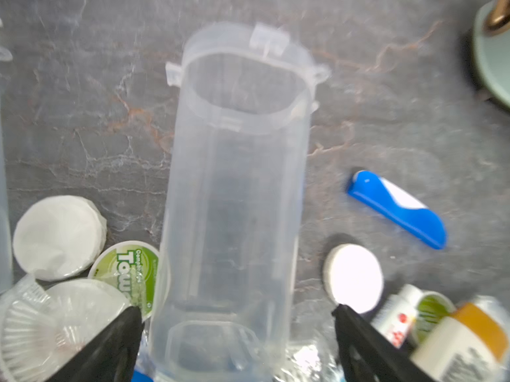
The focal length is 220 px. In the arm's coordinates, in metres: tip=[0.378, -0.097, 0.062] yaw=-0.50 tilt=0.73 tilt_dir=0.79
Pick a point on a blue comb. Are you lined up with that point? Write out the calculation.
Blue comb: at (371, 190)
Spot straight below the gripper: (215, 288)
Gap right in the image ≈ 0.130 m
Gap up in the image ≈ 0.069 m
Image right, in the arm's axes = (cos(yaw), sin(yaw)) = (cos(-0.50), sin(-0.50)) = (0.878, -0.479)
Image up, in the arm's axes = (-sin(yaw), cos(yaw)) = (0.479, 0.878)
Move = gap right · image right + gap up · image up = 0.130 · (0.878, -0.479) + 0.069 · (0.479, 0.878) = (0.147, -0.002) m
New position = tip + move = (0.378, -0.097) + (0.147, -0.002) = (0.525, -0.099) m
Length of the move = √(0.147² + (-0.002)²) = 0.147 m
Lined up (within 0.02 m)? 0.147 ≥ 0.02, so no
